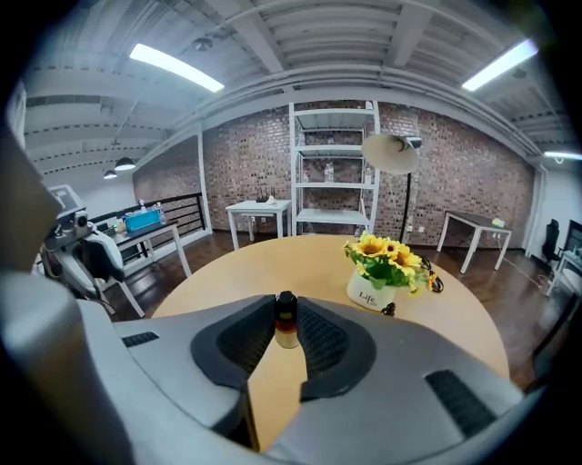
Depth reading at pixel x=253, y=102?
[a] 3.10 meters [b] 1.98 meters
b
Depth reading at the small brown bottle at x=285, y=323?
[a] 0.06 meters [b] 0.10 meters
b
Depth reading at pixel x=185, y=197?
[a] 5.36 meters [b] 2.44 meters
b
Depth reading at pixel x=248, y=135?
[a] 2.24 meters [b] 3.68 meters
a
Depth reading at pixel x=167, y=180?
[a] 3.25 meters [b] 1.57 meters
a
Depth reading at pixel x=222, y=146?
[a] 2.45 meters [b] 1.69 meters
a
